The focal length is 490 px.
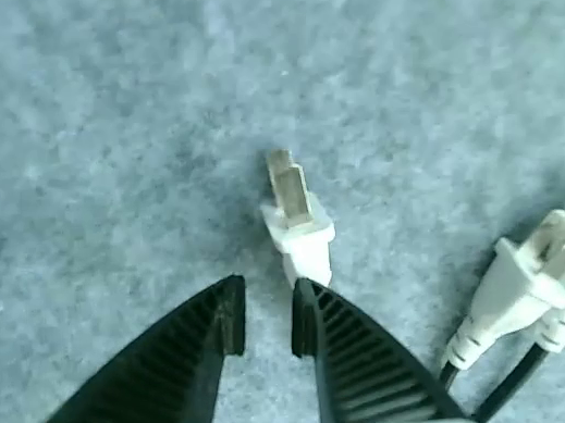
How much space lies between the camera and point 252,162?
122 millimetres

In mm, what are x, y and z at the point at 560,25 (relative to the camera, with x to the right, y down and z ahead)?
(69, -46, 121)

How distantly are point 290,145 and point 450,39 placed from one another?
4.6 cm

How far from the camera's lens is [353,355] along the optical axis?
0.319 ft

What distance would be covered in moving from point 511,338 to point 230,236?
102 millimetres

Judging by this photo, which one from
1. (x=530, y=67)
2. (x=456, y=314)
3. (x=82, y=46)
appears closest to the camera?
(x=82, y=46)

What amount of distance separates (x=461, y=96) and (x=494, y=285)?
59mm

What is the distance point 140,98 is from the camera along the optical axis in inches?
4.35

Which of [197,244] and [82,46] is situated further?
[197,244]

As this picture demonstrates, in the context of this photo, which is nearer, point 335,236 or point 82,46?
point 82,46

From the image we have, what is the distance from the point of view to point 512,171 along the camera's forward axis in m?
0.138

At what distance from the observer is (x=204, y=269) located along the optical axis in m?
0.133

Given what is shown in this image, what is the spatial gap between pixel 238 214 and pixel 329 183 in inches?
0.98

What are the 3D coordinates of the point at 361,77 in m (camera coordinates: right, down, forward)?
(0.019, -0.032, 0.117)

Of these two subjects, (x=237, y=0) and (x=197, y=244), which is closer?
(x=237, y=0)

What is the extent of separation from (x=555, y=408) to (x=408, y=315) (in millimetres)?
81

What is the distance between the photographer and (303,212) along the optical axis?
12.6 centimetres

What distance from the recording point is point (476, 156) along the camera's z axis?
0.133 meters

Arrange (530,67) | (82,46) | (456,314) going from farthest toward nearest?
(456,314), (530,67), (82,46)

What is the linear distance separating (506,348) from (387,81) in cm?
10.3

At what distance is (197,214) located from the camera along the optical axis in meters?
0.126

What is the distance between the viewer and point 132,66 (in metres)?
0.107

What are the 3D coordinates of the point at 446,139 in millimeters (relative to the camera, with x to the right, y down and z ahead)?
(43, -19, 129)
